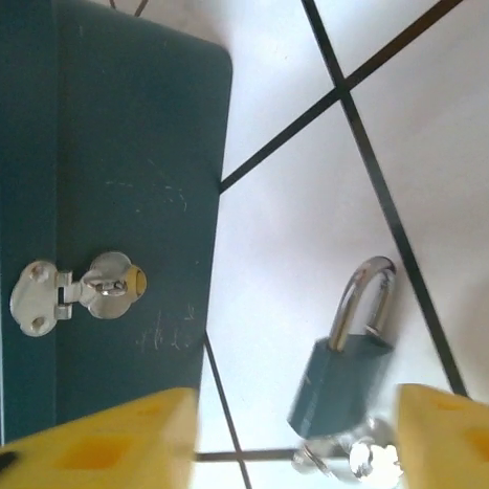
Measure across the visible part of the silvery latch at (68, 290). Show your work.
Physical size ≈ 4.1 cm
Edges: (10, 305), (144, 273)
Size in pixels = √((144 − 10)² + (305 − 273)²) = 138 px
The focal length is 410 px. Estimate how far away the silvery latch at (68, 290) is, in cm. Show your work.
Depth = focal length × physical size ÷ size in pixels = 410 × 4.1 ÷ 138 = 12.2 cm
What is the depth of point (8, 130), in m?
0.106
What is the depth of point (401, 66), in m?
0.105
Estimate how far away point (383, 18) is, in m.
0.107
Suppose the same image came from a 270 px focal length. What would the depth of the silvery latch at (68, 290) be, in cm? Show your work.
Depth = focal length × physical size ÷ size in pixels = 270 × 4.1 ÷ 138 = 8.0 cm
